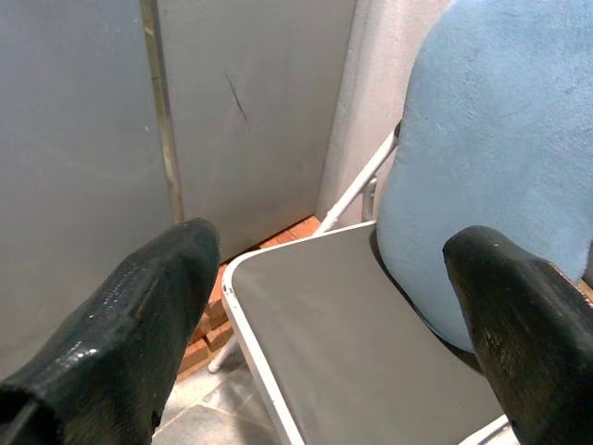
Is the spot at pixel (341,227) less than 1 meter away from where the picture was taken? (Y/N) Y
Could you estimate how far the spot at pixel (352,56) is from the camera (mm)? 774 millimeters
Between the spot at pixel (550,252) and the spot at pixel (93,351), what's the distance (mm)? 445 millimeters
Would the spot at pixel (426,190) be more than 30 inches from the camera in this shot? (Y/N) N
